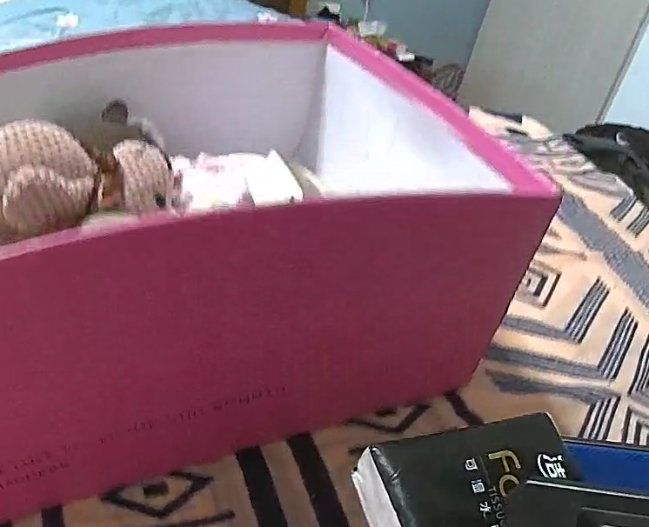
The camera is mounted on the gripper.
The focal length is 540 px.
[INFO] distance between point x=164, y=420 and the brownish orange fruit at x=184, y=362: not in frame
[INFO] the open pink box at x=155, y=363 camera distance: 151 millimetres
